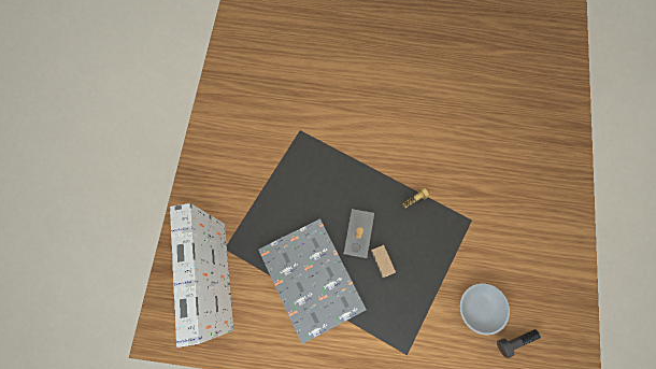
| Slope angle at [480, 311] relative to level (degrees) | 0 degrees |
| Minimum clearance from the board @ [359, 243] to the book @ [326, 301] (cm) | 1 cm |
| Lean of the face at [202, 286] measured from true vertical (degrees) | 0 degrees |
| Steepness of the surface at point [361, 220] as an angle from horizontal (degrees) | 0 degrees |
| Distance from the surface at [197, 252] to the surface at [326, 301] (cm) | 23 cm |
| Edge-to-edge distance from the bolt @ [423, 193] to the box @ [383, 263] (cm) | 8 cm |
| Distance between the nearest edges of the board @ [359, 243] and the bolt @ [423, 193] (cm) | 5 cm |
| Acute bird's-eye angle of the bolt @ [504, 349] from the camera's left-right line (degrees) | 22 degrees |
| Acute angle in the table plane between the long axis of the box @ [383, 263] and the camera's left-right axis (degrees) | 68 degrees |
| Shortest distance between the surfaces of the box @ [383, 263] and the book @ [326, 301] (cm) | 5 cm |
